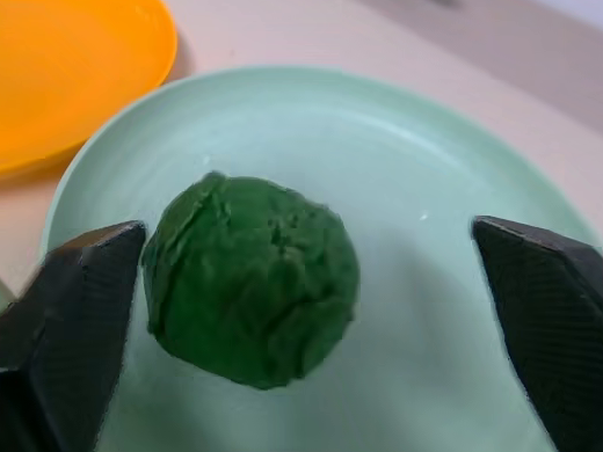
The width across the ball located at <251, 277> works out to 5 cm.
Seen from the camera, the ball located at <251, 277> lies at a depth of 9 cm.
